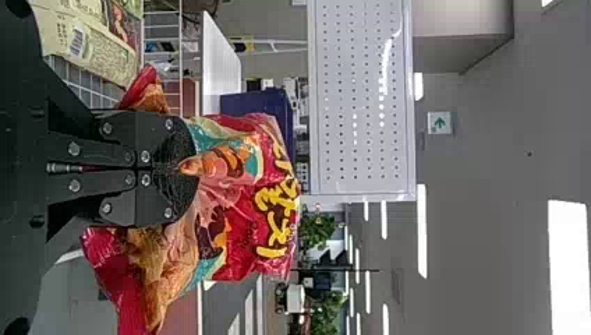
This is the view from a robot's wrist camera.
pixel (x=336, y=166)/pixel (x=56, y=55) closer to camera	Pixel (x=56, y=55)
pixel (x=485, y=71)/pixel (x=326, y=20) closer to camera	Pixel (x=326, y=20)
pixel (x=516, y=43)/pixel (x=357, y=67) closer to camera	Pixel (x=357, y=67)
